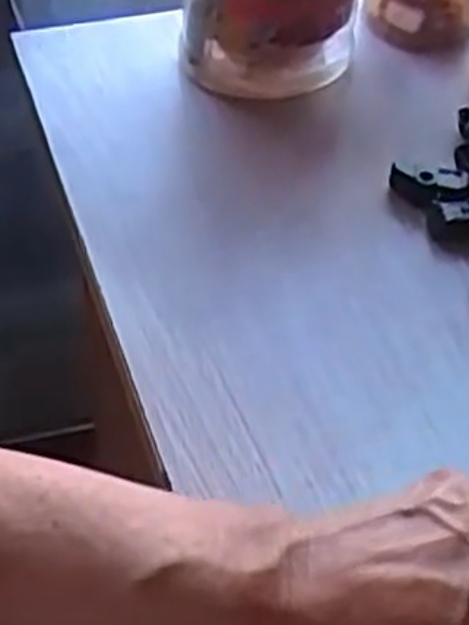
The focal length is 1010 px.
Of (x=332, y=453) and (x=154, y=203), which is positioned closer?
(x=332, y=453)

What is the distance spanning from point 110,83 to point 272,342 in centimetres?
23.3

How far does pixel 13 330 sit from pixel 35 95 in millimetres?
835

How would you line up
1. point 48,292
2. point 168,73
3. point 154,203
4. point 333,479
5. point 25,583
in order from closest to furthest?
point 25,583 < point 333,479 < point 154,203 < point 168,73 < point 48,292

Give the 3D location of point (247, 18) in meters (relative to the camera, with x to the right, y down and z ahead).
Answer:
(0.008, -0.179, 0.606)

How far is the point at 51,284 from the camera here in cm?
138.0

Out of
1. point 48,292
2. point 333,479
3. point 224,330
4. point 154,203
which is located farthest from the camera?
point 48,292

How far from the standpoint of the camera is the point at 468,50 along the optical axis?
0.68m

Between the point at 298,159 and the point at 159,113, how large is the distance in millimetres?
92

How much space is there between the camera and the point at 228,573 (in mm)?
373

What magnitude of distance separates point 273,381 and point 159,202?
0.463 feet

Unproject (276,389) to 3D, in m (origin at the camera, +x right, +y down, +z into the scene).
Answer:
(0.020, 0.037, 0.488)

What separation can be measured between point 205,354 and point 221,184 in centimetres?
13.6

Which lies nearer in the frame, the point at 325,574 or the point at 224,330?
the point at 325,574

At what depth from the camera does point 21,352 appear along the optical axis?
1.44 meters

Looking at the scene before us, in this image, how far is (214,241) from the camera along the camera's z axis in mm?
560

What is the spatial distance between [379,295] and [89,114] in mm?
220

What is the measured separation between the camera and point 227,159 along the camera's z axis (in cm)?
60.6

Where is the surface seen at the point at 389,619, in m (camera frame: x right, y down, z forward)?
(0.055, 0.108, 0.361)

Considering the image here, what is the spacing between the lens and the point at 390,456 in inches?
18.46

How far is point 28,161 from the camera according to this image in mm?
1237

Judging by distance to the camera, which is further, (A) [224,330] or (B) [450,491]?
(A) [224,330]

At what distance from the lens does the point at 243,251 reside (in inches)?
21.90
